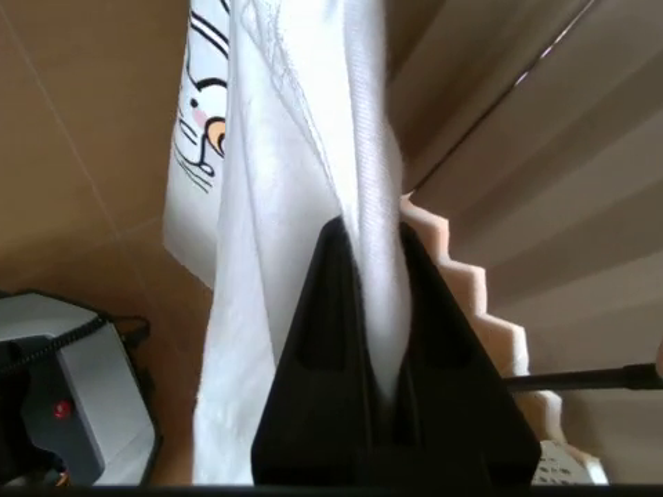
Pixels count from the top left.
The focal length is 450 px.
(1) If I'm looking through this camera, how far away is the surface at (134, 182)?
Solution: approx. 111.2 centimetres
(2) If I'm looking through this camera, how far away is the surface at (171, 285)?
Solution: approx. 107.5 centimetres
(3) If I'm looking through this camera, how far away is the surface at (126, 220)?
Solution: approx. 108.3 centimetres
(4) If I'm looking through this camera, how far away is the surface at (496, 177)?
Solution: approx. 103.2 centimetres
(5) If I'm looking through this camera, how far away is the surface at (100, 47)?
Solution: approx. 118.1 centimetres
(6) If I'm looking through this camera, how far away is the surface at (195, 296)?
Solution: approx. 108.3 centimetres
